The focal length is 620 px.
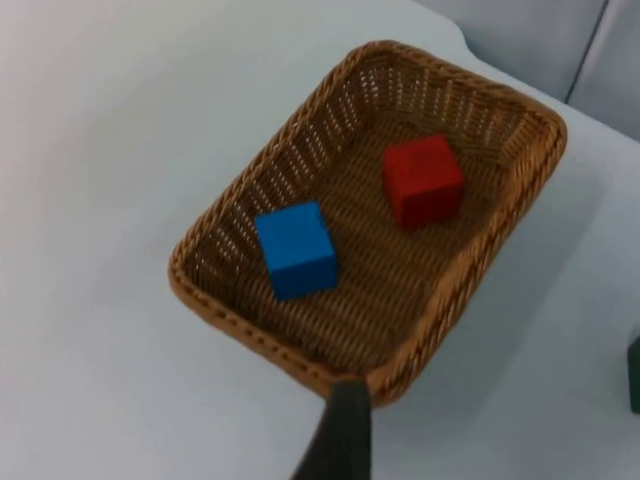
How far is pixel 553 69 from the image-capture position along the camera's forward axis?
0.59 m

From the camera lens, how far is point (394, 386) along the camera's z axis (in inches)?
15.16

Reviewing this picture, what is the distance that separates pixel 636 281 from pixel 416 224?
171 mm

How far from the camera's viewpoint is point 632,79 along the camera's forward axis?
543 millimetres

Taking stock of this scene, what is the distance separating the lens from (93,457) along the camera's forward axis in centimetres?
44.0

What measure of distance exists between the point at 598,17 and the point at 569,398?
1.023 feet

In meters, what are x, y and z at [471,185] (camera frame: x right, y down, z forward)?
(0.126, -0.046, 0.523)

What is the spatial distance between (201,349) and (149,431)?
2.70 inches

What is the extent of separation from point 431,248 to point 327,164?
0.12 m

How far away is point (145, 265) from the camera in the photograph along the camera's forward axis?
1.693 ft

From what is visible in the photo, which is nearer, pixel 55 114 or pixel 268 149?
pixel 268 149

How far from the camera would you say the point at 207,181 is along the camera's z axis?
556 millimetres

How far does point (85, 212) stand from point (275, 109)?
19.5 cm

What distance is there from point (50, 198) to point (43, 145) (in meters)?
0.06

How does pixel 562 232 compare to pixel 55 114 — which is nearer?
pixel 562 232

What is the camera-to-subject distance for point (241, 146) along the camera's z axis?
57.3 cm

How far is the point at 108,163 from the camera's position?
572 millimetres

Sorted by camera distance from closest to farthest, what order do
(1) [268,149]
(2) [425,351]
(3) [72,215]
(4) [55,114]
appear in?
(2) [425,351] < (1) [268,149] < (3) [72,215] < (4) [55,114]

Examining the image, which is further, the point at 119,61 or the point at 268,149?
the point at 119,61

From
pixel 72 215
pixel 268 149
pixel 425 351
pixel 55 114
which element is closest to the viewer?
pixel 425 351

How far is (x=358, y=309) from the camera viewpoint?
0.47m

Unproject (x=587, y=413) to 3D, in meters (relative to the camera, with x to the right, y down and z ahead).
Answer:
(0.185, 0.121, 0.433)

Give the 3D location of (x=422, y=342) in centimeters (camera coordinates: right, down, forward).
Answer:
(6.5, 6.6, 39.9)
